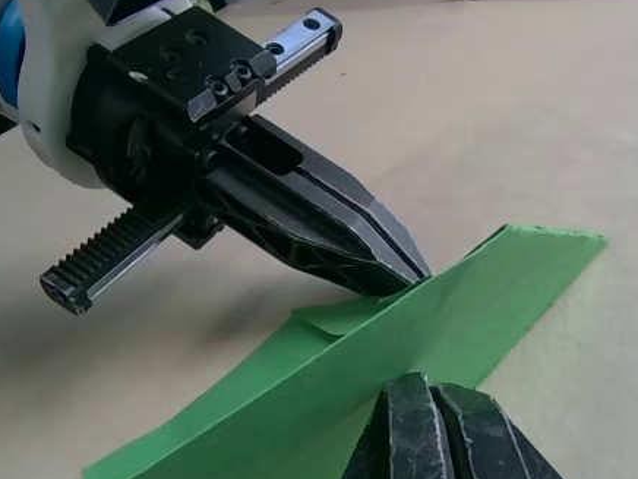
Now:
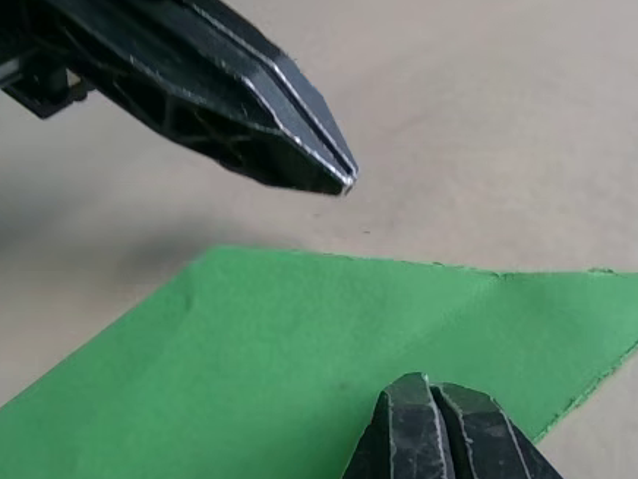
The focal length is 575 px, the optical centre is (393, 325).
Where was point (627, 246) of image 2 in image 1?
[556, 223]
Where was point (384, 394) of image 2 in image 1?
on the gripper
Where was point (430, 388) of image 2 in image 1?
on the gripper
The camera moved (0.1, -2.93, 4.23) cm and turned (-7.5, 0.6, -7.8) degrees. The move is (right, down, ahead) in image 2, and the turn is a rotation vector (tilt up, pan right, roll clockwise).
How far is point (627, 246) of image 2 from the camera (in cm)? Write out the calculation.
Match in image 1: (556, 223)
Lens distortion: small
Corrected for the turn = (556, 223) rotated by (7.5, -0.6, 7.8) degrees = (572, 167)
Parallax in y = 167 - 246 = -79 px
Pixels from centre = 167 - 325 = -158 px
Depth = (focal length · move down - pixels from centre · move ahead) / parallax = (575 · (-2.93) - (-158) · 4.23) / (-79) = (-1684.75 - (-668.34)) / (-79) = -1016.41 / (-79) = 12.9 cm
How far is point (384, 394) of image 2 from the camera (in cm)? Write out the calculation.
Match in image 1: it moves with the camera, so can't triangulate
Depth ≈ 8.6 cm
